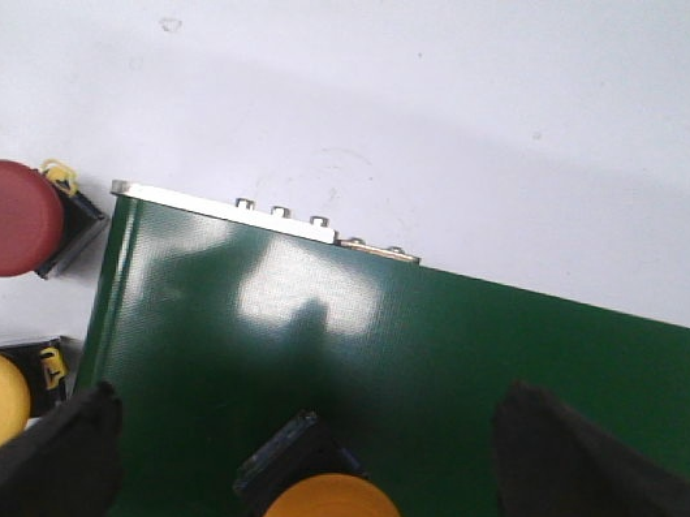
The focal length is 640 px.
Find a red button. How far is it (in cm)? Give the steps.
Position in the image: (1, 214)
Endpoints: (1, 160), (1, 275)
Apparent size = 275 - 160 = 115 px
Real size ≈ 3.7 cm
Depth = focal length · real size / apparent size = 640 · 3.7 / 115 = 20.6 cm
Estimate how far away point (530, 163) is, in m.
0.311
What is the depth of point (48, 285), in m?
0.280
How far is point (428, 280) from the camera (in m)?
0.234
